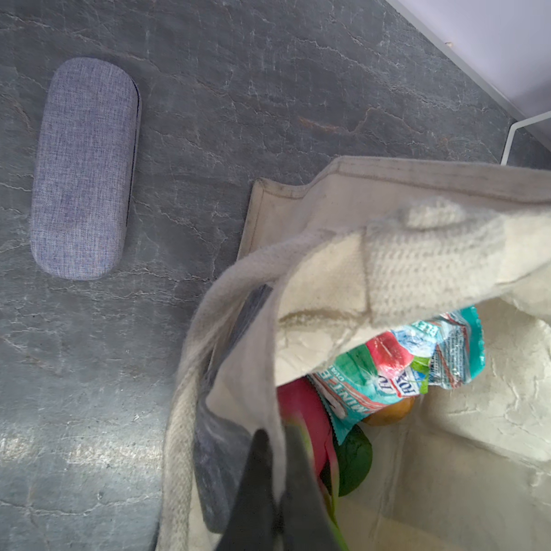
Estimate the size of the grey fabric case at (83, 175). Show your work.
Physical size ≈ 15.8 cm
Opposite edges: (70, 278), (98, 60)
Size in the image = sqrt((98 - 70)^2 + (278 - 60)^2) = 220 px
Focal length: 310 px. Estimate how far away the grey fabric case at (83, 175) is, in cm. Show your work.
Distance from the camera = focal length * physical size / size in the image = 310 * 15.8 / 220 = 22.3 cm
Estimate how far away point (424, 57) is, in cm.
42.4
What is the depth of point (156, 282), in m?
0.283
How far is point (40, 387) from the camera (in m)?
0.249
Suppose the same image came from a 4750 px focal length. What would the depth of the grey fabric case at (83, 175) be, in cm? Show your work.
Distance from the camera = focal length * physical size / size in the image = 4750 * 15.8 / 220 = 341.1 cm
